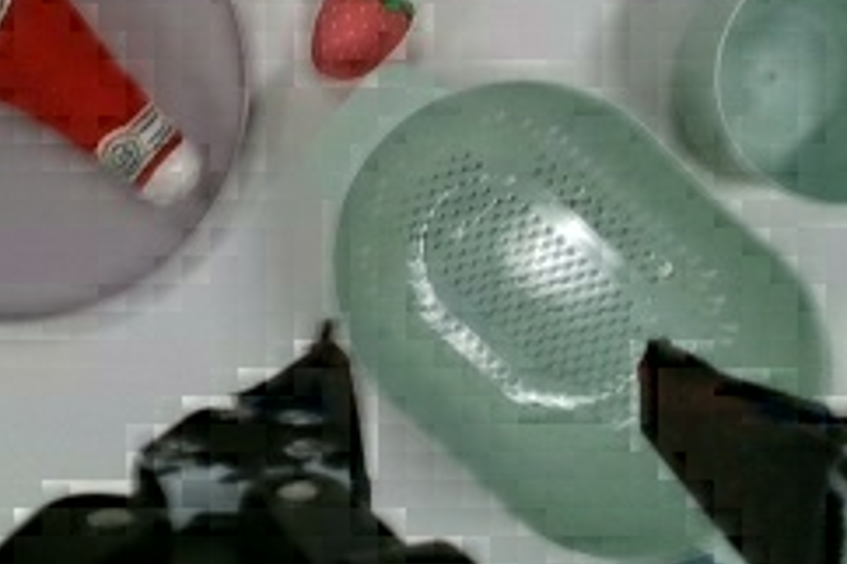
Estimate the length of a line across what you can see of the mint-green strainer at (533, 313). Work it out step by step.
Physical size ≈ 17.9 cm
Edges: (429, 428), (675, 160)
Size in pixels = √((675 − 429)² + (428 − 160)²) = 364 px
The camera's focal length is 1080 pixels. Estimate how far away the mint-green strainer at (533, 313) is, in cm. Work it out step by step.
Depth = focal length × physical size ÷ size in pixels = 1080 × 17.9 ÷ 364 = 53.1 cm
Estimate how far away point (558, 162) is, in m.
0.543
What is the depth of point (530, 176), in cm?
55.0
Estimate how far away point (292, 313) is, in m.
0.579
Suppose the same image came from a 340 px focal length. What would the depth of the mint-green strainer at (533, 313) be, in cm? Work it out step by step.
Depth = focal length × physical size ÷ size in pixels = 340 × 17.9 ÷ 364 = 16.7 cm
